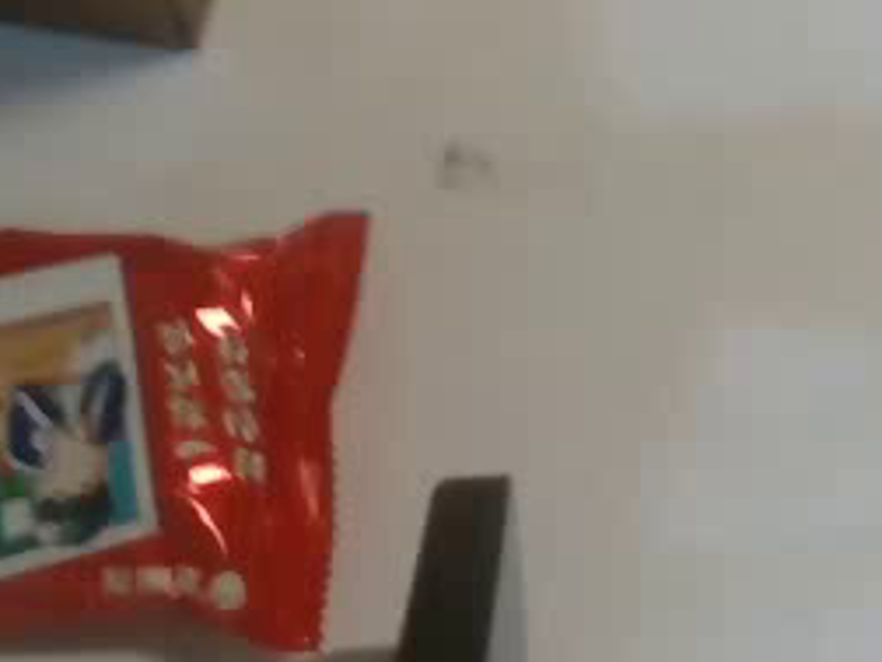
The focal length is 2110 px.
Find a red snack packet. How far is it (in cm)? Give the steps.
Location: (19, 432)
Edges: (19, 633), (39, 235)
Size in pixels = sqrt((39 - 19)^2 + (633 - 235)^2) = 399 px
True size: about 7.4 cm
Depth = focal length * true size / size in pixels = 2110 * 7.4 / 399 = 39.1 cm
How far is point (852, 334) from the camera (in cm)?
41.7
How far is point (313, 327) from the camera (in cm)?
40.1
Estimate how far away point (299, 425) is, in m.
0.393
